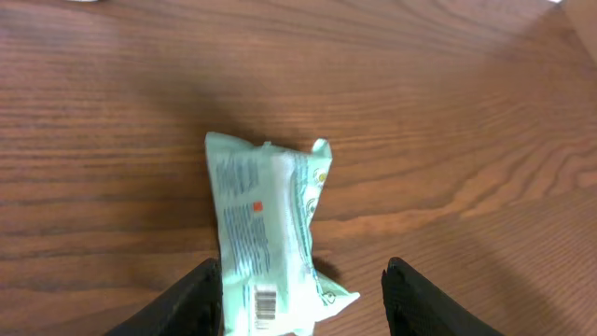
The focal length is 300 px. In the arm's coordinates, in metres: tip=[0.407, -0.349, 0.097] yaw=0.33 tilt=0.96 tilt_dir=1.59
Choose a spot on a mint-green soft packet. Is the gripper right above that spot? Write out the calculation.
Mint-green soft packet: at (266, 177)
Spot straight below the gripper: (238, 289)
Offset right in the picture ≈ 0.005 m
Offset up in the picture ≈ 0.058 m
Picture right, in the arm's axes = (cos(yaw), sin(yaw)) = (cos(0.33), sin(0.33)) = (0.946, 0.324)
Picture up, in the arm's axes = (-sin(yaw), cos(yaw)) = (-0.324, 0.946)
Move = offset right × picture right + offset up × picture up = 0.005 × (0.946, 0.324) + 0.058 × (-0.324, 0.946) = (-0.014, 0.056) m
Target = tip + move = (0.407, -0.349) + (-0.014, 0.056) = (0.393, -0.293) m
Length of the move = √((-0.014)² + 0.056²) = 0.058 m
Lined up (within 0.02 m)? 0.058 ≥ 0.02, so no
